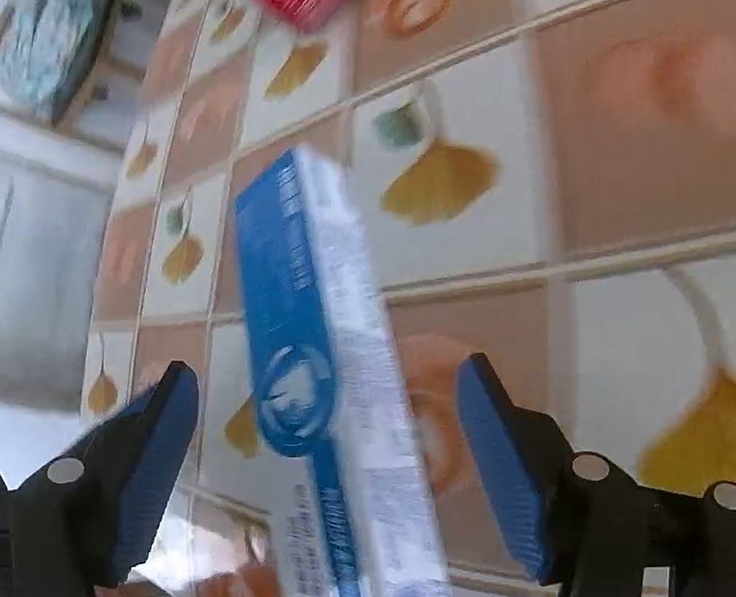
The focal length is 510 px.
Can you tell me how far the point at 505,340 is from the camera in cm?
16.2

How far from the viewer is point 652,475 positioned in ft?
0.40

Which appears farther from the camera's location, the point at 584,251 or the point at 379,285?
the point at 379,285

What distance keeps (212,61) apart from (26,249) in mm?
1571

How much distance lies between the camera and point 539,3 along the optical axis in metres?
0.17

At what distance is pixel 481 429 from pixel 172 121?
370 mm

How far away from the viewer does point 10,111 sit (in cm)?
114.4

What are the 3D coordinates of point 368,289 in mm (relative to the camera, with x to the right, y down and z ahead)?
(0, -3, 193)

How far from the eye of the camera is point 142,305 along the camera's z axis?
1.124 feet

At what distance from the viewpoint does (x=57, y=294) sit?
5.253 feet

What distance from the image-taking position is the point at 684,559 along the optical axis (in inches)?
2.57

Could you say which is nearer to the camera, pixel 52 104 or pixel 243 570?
pixel 243 570

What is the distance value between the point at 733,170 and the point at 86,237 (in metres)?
1.94

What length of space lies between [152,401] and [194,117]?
12.22 inches

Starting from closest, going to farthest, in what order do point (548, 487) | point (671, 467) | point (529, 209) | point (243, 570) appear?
point (548, 487) → point (671, 467) → point (529, 209) → point (243, 570)

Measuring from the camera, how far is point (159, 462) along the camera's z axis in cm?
9.1

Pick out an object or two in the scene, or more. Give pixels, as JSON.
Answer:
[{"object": "toothpaste box", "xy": [342, 410]}]

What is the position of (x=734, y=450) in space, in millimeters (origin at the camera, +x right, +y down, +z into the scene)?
(98, 43, 106)
